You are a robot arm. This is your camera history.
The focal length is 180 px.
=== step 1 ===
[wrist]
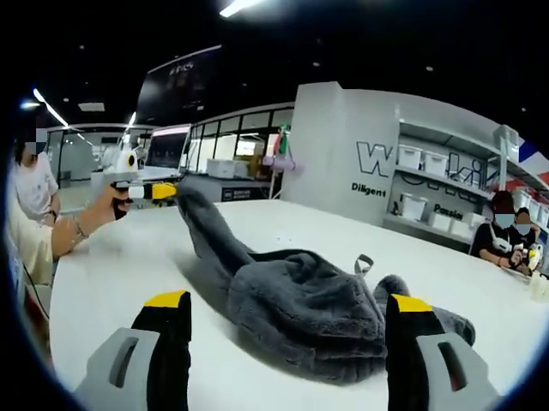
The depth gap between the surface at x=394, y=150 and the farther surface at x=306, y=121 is one hundred six centimetres.
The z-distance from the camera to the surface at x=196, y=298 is twenty-two centimetres.
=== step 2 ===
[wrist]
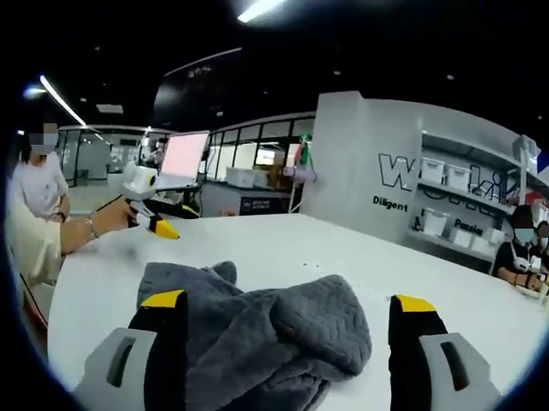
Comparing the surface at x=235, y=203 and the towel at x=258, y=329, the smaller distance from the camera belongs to the towel at x=258, y=329.
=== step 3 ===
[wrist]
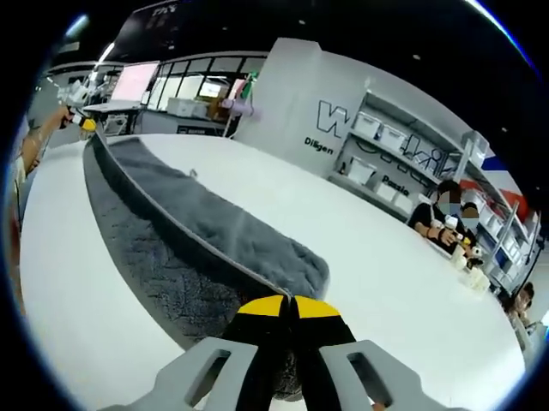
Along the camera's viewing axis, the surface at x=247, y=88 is two hundred twelve centimetres out.
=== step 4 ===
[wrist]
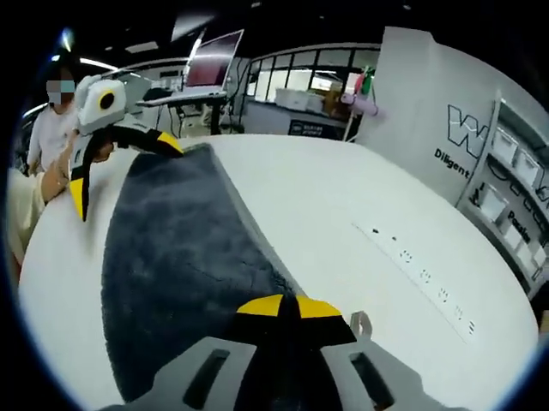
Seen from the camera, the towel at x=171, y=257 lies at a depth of fourteen centimetres.
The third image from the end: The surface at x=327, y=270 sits forty-five centimetres from the camera.
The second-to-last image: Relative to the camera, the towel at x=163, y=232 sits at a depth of eighteen centimetres.
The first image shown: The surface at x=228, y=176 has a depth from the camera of two hundred forty-two centimetres.
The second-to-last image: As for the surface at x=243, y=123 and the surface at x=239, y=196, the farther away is the surface at x=243, y=123.
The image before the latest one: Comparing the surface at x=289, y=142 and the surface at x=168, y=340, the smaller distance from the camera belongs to the surface at x=168, y=340.
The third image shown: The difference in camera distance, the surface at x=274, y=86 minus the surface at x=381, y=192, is forty centimetres.
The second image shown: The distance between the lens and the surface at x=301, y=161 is two hundred fifty-one centimetres.
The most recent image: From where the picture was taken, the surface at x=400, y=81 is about one hundred fifty-one centimetres away.
